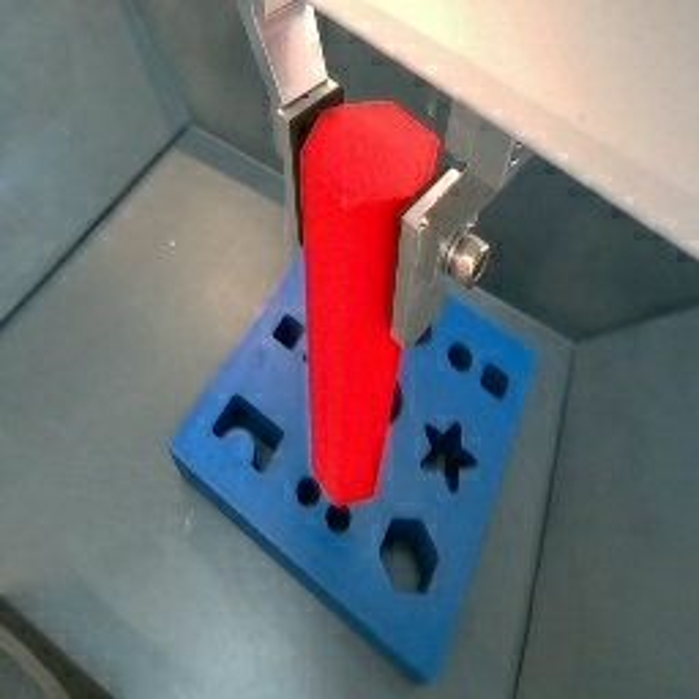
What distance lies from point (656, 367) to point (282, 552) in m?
0.34

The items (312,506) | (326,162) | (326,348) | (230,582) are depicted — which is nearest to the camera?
(326,162)

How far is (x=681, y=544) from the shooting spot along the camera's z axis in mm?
293

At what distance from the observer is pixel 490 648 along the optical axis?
33.0 centimetres

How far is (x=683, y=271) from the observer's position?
37.3 cm

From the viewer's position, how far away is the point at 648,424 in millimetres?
349

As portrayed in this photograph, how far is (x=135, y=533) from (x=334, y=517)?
0.16 m

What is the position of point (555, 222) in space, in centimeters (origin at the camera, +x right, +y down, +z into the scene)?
(20.7, -9.2, 41.0)

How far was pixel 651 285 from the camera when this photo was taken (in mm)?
392

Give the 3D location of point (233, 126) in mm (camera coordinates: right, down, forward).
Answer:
(-134, -207, 526)

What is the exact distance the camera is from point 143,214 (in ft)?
1.59

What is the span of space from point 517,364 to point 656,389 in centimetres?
11.4

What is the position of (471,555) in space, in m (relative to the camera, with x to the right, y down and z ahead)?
(0.094, 0.113, 0.310)

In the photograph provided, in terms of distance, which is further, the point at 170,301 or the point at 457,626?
the point at 170,301

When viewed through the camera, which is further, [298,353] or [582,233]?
[582,233]

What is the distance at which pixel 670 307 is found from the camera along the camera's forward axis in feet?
1.28

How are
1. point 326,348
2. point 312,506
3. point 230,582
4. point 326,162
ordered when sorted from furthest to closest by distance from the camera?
point 230,582 → point 312,506 → point 326,348 → point 326,162

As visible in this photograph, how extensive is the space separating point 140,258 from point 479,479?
1.244 ft

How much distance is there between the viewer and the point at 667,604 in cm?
28.1

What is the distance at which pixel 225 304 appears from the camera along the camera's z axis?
442mm

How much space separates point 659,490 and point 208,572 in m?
0.35

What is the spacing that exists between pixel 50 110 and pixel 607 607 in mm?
614

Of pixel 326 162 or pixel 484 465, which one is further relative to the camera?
pixel 484 465
